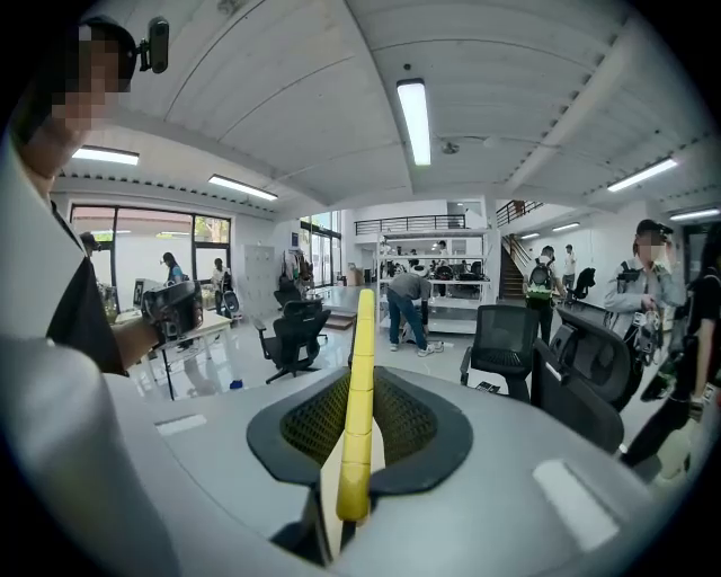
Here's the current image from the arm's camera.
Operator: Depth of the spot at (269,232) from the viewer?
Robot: Approximately 4.38 metres.
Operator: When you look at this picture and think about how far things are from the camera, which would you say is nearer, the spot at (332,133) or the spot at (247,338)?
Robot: The spot at (332,133).
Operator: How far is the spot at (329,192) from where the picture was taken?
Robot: Approximately 3.31 metres.
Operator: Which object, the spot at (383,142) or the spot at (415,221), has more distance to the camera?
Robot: The spot at (415,221).
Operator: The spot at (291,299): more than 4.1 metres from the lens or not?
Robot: No.
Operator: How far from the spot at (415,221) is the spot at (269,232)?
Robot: Approximately 6.48 metres.
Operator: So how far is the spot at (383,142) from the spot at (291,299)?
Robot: Approximately 2.69 metres.
